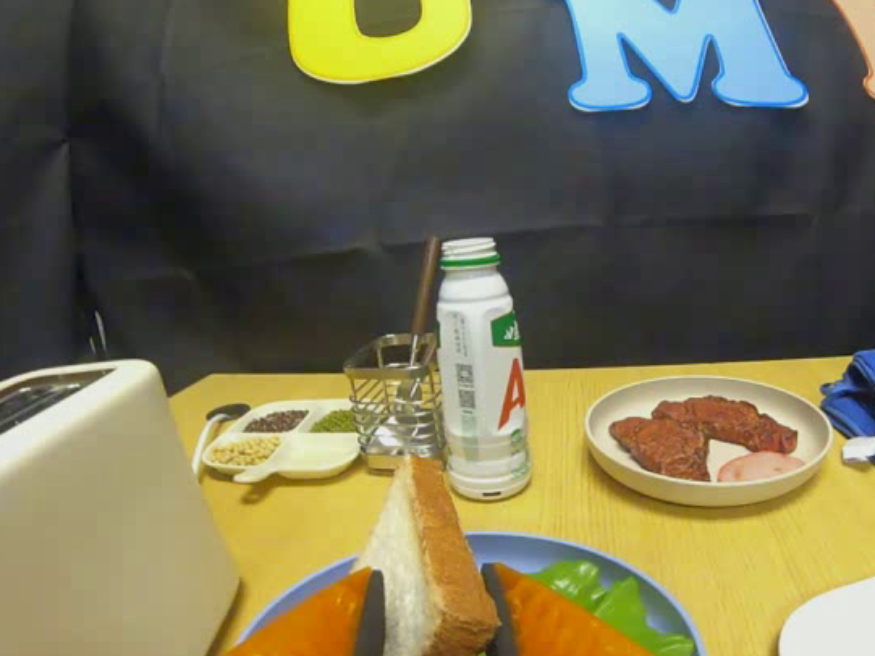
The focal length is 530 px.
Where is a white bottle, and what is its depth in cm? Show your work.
Location: (482, 367)
Edges: (439, 372), (523, 366)
Size in pixels = √((523 − 439)² + (372 − 366)²) = 84 px
Real size ≈ 6.0 cm
Distance from the camera = focal length × real size / size in pixels = 530 × 6.0 / 84 = 37.9 cm
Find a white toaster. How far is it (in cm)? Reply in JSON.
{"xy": [21, 537], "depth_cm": 13.6}
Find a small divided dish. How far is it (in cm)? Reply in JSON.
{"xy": [293, 435], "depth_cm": 51.5}
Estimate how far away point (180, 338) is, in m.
0.861
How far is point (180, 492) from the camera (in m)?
0.250
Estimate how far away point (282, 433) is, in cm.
52.5
